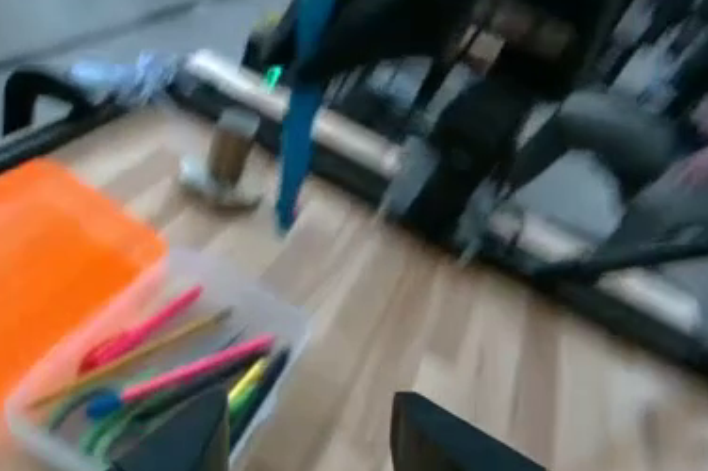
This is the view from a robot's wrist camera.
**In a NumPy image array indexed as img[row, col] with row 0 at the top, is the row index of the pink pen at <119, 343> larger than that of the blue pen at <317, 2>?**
yes

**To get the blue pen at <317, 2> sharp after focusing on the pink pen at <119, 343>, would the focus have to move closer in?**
yes

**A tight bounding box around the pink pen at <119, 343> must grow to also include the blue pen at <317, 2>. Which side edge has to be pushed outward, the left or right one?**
right

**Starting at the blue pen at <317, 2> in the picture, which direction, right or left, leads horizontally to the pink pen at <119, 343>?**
left

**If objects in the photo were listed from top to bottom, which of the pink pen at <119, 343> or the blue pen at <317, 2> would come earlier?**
the blue pen

